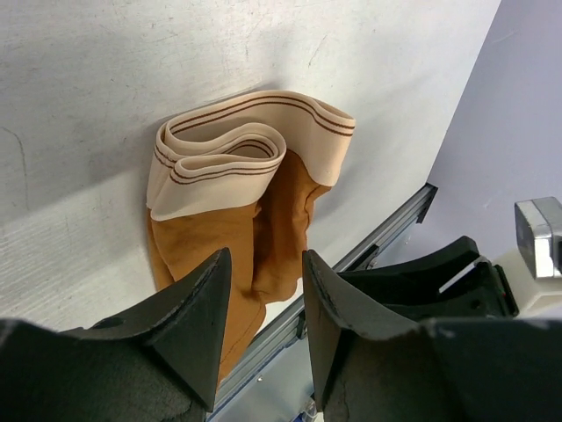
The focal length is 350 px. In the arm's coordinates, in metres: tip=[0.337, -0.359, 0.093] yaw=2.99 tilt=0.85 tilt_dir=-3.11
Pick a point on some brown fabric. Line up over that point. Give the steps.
Brown fabric: pixel (264, 232)
Spot straight below the gripper: (204, 208)
Error right in the picture ~ 0.050 m
Error up in the picture ~ -0.060 m
Picture right, in the arm's axes = (cos(yaw), sin(yaw)) = (cos(2.99), sin(2.99)) = (-0.989, 0.151)
Picture up, in the arm's axes = (-sin(yaw), cos(yaw)) = (-0.151, -0.989)
Move = error right * picture right + error up * picture up = 0.050 * (-0.989, 0.151) + (-0.060) * (-0.151, -0.989) = (-0.040, 0.067) m
Target = tip + move = (0.337, -0.359) + (-0.040, 0.067) = (0.297, -0.292) m
Distance to move = sqrt((-0.040)**2 + 0.067**2) = 0.078 m
Lined up already (within 0.02 m)? 0.078 >= 0.02, so no
